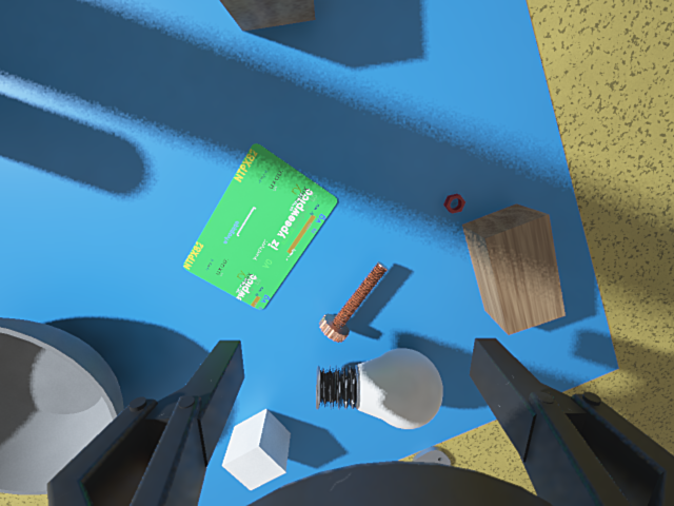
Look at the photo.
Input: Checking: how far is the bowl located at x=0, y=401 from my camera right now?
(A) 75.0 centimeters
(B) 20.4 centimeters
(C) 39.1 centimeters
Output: B
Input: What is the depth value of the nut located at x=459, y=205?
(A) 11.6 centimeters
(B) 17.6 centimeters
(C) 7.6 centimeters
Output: B
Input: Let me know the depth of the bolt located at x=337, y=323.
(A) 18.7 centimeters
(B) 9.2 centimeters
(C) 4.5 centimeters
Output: A
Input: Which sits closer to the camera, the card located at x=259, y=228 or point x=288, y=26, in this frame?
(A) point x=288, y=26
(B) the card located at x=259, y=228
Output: A
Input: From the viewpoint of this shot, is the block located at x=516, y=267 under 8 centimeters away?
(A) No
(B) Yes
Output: A
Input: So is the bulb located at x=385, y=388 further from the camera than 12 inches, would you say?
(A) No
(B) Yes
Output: A
